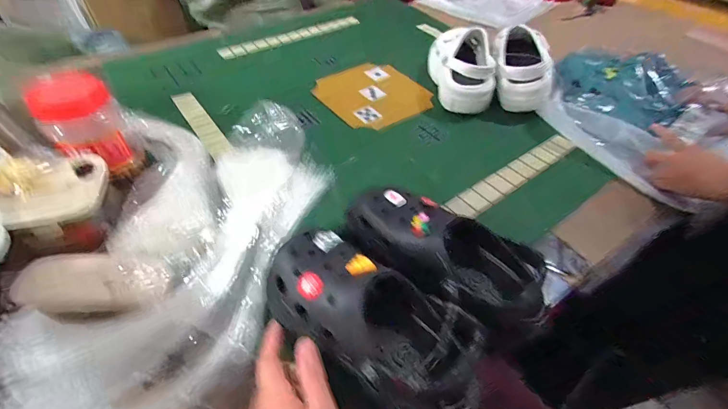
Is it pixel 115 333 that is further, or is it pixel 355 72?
pixel 355 72

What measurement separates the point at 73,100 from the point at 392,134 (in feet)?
1.539

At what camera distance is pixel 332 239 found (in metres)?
0.361

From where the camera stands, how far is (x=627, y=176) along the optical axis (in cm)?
55.6

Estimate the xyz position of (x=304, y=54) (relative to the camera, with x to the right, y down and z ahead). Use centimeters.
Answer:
(-14.2, -35.7, 79.7)

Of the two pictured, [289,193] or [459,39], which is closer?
[289,193]

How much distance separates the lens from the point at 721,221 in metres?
0.501

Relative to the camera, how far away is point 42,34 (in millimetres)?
905

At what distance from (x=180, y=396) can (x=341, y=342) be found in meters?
0.166

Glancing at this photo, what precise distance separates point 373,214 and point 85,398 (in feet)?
1.066

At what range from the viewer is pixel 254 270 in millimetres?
406

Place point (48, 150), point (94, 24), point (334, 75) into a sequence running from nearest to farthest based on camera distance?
point (48, 150) < point (334, 75) < point (94, 24)

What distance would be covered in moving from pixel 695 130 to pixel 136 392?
2.712ft

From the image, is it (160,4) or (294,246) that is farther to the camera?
(160,4)

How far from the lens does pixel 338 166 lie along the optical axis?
553 millimetres

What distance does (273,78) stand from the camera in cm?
71.9

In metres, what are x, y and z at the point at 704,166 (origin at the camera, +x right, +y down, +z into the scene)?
(0.535, -0.059, 0.527)

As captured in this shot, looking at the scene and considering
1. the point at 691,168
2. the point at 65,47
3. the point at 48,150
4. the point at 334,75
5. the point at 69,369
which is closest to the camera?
the point at 69,369

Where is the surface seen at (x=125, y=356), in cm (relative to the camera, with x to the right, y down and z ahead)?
(-23.4, 14.9, 32.9)

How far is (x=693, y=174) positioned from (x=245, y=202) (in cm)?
71.8

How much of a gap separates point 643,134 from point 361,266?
0.559m

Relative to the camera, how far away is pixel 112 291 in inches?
14.23

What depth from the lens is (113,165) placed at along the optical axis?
0.478 meters
